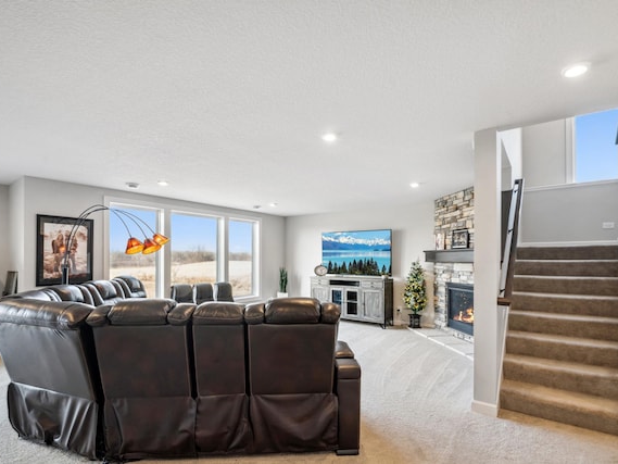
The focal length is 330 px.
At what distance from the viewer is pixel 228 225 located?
7454mm

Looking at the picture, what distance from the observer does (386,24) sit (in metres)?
1.53

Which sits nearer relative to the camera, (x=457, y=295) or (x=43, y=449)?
(x=43, y=449)

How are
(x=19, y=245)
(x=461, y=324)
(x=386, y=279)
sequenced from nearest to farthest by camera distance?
(x=19, y=245)
(x=461, y=324)
(x=386, y=279)

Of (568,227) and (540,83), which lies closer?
(540,83)

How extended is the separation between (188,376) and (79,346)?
2.32ft

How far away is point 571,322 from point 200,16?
3.98 meters

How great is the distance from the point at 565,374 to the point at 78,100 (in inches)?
174

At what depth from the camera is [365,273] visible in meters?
7.25

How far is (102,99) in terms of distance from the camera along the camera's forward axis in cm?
231

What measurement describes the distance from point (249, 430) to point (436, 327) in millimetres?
4830

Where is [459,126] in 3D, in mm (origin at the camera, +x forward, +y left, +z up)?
(2751, -1265, 882)

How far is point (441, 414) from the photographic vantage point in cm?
285

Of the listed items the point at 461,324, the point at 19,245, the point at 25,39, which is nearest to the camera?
the point at 25,39

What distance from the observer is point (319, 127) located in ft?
9.18

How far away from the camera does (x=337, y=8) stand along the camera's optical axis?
143cm

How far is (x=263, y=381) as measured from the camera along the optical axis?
2.25 metres

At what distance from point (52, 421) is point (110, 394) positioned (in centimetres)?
60

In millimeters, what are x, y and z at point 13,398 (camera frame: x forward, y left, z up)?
(2513, 2212, -1245)

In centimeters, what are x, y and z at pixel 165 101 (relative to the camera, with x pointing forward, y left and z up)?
(235, 101, 92)

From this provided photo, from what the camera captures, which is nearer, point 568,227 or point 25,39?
point 25,39

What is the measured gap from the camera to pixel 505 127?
2.78 metres

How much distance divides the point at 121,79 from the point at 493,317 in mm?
3239
